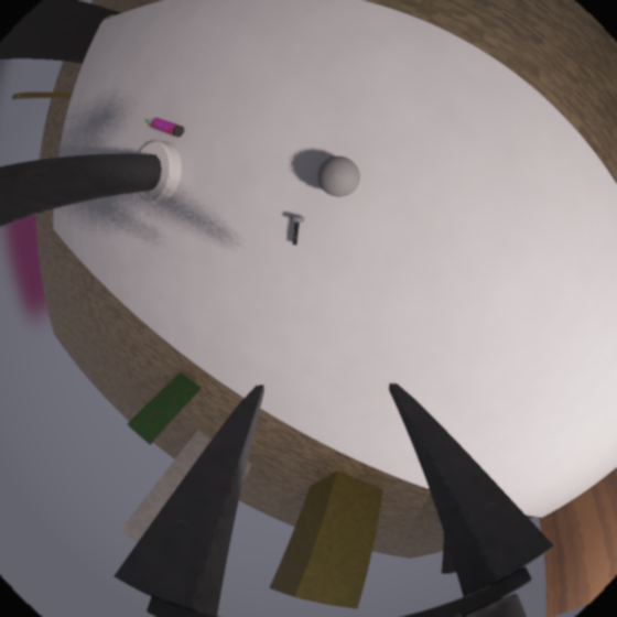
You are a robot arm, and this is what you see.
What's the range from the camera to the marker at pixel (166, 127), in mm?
231
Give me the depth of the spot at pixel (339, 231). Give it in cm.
25.2
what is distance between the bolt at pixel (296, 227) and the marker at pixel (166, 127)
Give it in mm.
228
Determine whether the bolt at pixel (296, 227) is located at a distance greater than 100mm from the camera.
Yep.
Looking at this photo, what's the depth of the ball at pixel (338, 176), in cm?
19.3
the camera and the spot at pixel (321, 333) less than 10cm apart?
Nope.
